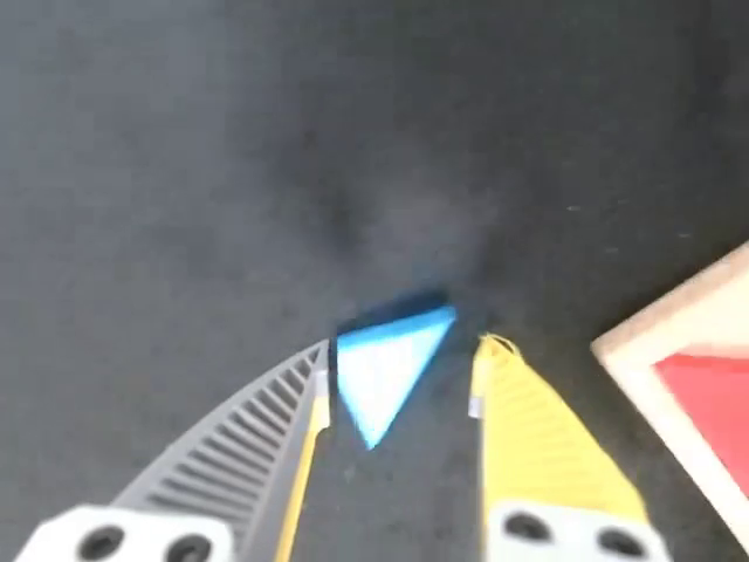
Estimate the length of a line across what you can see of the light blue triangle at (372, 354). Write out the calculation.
Physical size ≈ 2.3 cm
Edge pixels: (341, 335), (416, 381)
Size in pixels = sqrt((416 - 341)^2 + (381 - 335)^2) = 88 px
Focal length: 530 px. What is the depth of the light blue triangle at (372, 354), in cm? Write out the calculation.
Distance = focal length * physical size / size in pixels = 530 * 2.3 / 88 = 13.9 cm
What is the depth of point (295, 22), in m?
0.109
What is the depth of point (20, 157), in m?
0.124
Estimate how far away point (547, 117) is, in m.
0.117
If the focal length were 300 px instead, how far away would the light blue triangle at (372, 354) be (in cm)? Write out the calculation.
Distance = focal length * physical size / size in pixels = 300 * 2.3 / 88 = 7.8 cm
